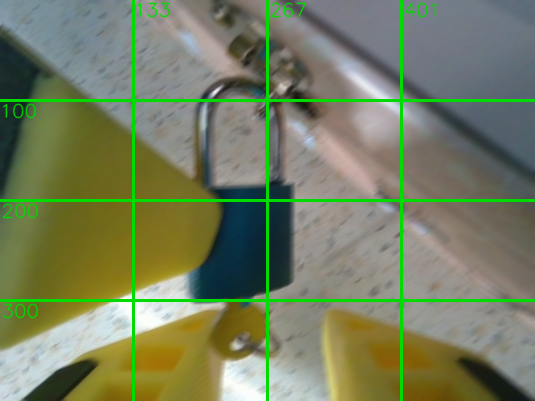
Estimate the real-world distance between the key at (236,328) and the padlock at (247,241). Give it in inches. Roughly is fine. roughly 1 inch
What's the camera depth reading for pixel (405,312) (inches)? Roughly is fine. roughly 5 inches
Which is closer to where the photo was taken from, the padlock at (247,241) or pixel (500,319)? the padlock at (247,241)
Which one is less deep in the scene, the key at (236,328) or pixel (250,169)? the key at (236,328)
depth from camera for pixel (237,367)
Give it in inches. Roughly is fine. roughly 5 inches
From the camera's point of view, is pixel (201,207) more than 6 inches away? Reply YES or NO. NO
